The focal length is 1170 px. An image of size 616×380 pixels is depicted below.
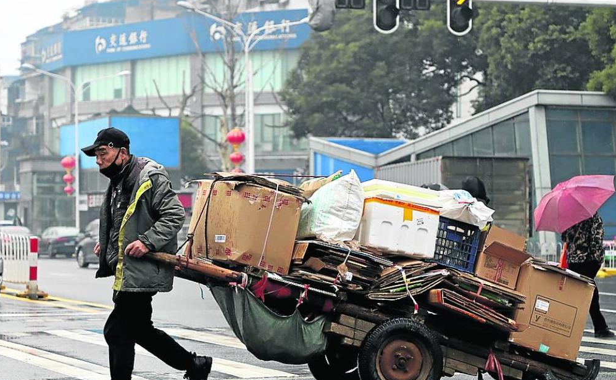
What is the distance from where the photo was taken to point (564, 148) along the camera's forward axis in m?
34.2

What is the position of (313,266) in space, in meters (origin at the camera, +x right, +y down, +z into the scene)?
(0.04, 0.53, 8.07)

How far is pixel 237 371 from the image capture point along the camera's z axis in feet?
31.6

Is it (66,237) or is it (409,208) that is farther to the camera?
(66,237)

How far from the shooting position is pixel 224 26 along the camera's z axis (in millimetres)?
62951

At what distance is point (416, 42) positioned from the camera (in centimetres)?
4723

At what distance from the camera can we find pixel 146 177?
7.59 m

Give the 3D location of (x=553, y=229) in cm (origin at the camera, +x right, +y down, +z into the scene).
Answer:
(261, 42, 1254)

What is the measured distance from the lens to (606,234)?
1321 inches

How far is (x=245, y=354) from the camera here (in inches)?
429

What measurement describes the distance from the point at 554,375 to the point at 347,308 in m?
1.75

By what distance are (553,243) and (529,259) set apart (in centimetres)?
2507

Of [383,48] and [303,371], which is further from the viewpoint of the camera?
[383,48]

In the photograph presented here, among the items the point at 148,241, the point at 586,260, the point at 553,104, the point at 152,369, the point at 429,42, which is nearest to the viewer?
the point at 148,241

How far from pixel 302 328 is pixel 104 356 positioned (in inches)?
134

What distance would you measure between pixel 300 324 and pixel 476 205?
1625 mm

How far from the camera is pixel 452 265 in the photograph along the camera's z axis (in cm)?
842

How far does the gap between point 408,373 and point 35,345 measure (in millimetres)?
5004

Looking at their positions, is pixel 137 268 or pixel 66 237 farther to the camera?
pixel 66 237

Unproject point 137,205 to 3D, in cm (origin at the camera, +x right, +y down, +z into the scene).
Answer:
(-110, 10, 753)

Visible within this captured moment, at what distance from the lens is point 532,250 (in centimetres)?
3395

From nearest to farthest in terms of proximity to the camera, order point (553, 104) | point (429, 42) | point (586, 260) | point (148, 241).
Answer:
1. point (148, 241)
2. point (586, 260)
3. point (553, 104)
4. point (429, 42)

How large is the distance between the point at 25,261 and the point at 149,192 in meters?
13.3
